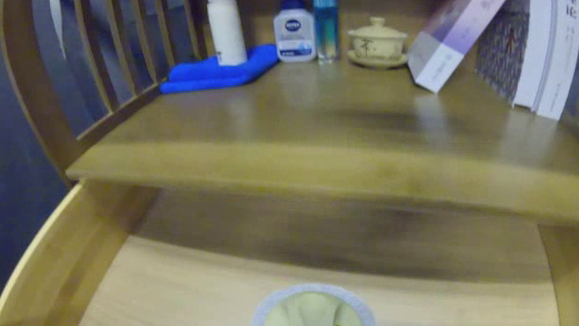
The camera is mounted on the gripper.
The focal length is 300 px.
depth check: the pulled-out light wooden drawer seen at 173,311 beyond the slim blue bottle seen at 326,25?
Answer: No.
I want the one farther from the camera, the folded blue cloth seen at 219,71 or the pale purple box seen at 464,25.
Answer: folded blue cloth
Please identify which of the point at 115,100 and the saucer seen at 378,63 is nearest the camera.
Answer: point at 115,100
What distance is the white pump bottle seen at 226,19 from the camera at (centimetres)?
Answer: 37.8
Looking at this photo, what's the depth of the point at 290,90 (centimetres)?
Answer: 33.0
